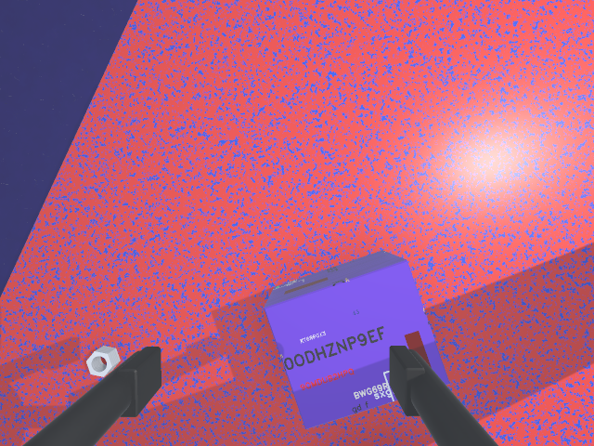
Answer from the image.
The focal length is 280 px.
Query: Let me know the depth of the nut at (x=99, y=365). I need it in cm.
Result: 23.2
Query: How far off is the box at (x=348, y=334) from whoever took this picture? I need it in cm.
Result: 17.1
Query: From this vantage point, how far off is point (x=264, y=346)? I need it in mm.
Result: 230
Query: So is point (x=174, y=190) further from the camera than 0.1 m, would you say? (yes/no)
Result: Yes
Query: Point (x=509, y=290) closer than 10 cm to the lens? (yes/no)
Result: No
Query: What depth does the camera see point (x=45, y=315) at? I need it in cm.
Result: 23.7
